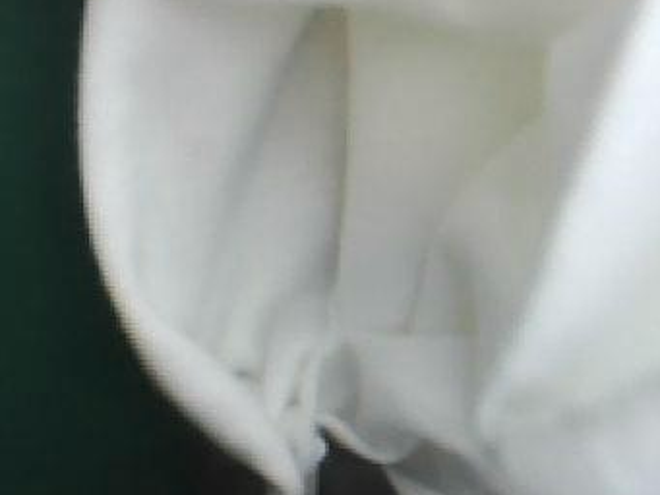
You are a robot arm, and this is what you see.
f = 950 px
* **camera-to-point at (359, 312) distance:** 11 cm.
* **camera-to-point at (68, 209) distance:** 10 cm.
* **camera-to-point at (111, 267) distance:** 10 cm.
